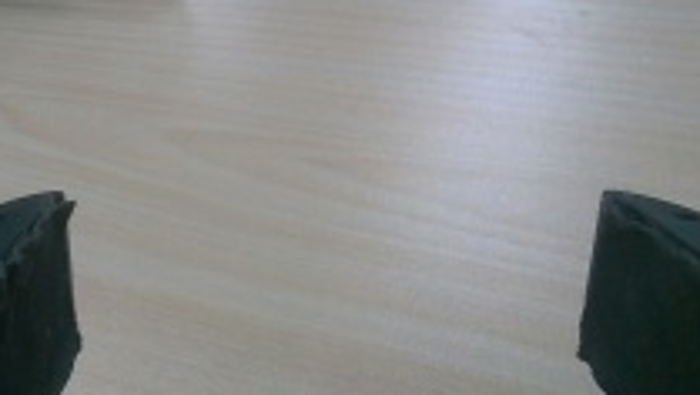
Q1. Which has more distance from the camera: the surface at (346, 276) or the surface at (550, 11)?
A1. Of the two, the surface at (550, 11) and the surface at (346, 276), the farther is the surface at (550, 11).

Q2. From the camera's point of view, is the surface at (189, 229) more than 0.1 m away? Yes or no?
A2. Yes.

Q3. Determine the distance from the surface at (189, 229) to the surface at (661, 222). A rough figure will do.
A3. A string stretched from the surface at (189, 229) to the surface at (661, 222) would measure 0.13 m.

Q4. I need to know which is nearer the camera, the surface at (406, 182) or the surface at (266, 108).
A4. Of the surface at (406, 182) and the surface at (266, 108), nearest the camera position is the surface at (406, 182).

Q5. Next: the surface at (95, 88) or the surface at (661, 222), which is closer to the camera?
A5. Of the two, the surface at (95, 88) and the surface at (661, 222), the one nearest the camera is the surface at (661, 222).

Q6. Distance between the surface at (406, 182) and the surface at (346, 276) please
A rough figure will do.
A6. Measured in 3D, the distance from the surface at (406, 182) to the surface at (346, 276) is 0.04 m.

